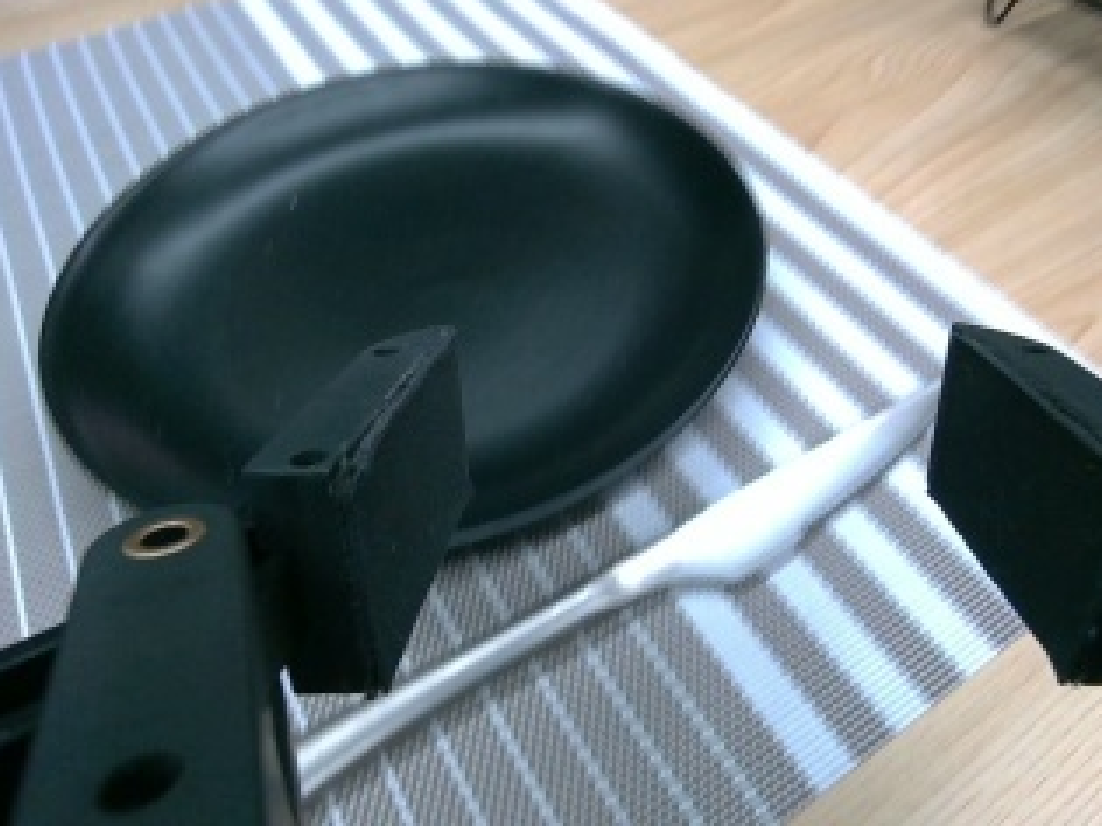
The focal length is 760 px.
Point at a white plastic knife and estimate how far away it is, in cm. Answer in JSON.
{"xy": [704, 547], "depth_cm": 19.4}
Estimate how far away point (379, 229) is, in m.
0.268
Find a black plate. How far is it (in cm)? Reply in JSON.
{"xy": [404, 264], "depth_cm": 25.9}
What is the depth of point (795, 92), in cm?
33.1
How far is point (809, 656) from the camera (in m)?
0.181
